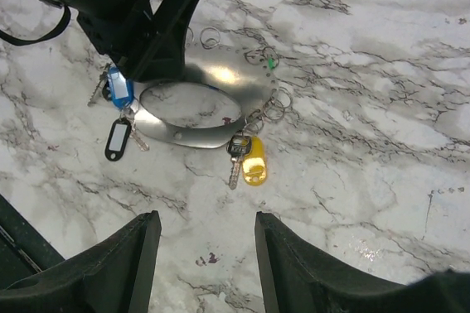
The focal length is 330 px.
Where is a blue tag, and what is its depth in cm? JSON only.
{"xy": [122, 91], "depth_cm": 35.2}
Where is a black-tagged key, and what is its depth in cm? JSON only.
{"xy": [120, 130], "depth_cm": 35.0}
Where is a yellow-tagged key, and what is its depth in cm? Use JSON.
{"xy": [253, 166], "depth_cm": 30.7}
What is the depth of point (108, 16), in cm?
24.2
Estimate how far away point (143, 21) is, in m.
0.251
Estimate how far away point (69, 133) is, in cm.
36.3
